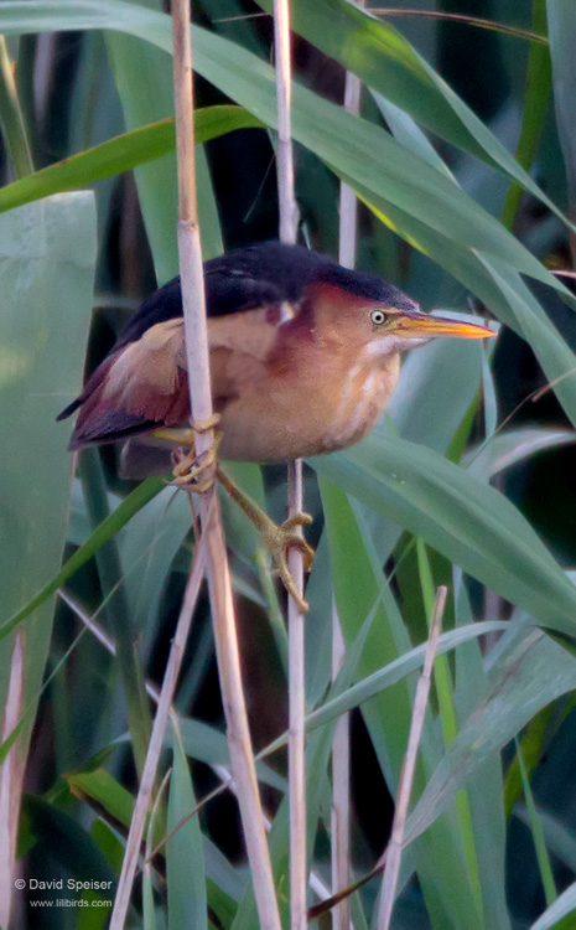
How far is the least bittern from me, looking through this camera? A rough figure will do.
Depth: 30 inches.
